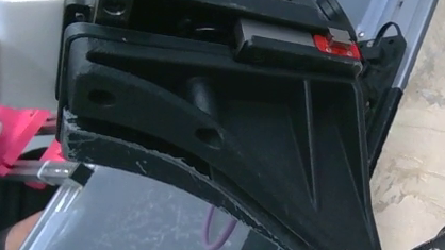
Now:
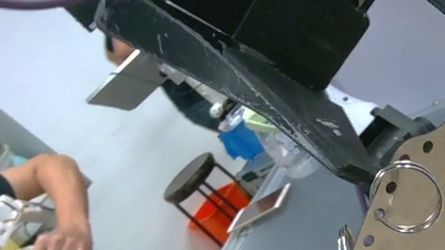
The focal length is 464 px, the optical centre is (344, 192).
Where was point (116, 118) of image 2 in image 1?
out of view
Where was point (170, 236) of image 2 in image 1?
hidden
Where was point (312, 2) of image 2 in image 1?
moved
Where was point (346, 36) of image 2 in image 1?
moved
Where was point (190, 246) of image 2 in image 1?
hidden
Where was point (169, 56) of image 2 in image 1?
moved
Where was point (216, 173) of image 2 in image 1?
out of view
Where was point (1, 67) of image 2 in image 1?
out of view
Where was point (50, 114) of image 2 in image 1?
out of view
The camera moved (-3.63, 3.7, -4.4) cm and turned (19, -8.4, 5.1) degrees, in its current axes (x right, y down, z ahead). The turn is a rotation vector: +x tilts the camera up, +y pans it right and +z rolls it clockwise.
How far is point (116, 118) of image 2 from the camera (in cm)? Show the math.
In image 1: out of view, so can't triangulate
Depth by eye: about 248.5 cm
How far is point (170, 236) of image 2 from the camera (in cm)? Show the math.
In image 1: hidden, so can't triangulate
Depth by eye: about 256.7 cm
